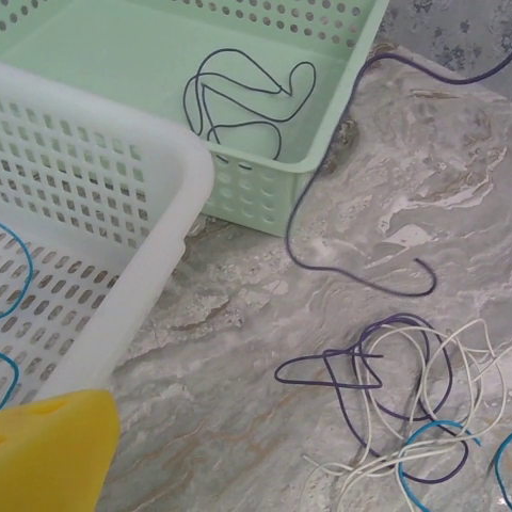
### In the gripper's own coordinates, how far up or down is the teal basket at pixel x=132, y=52 from its approach axis? Roughly is fine.
77 mm up.

### In the gripper's own coordinates, how far up or down is the white basket at pixel x=101, y=184 from its approach axis? Roughly is fine.
6 mm up.

### Does aligning the hand with the white basket at pixel x=101, y=184 involve moving right? Return a boolean.
False

### In the photo, does the teal basket at pixel x=132, y=52 appear to the left of the hand? Return a boolean.
True

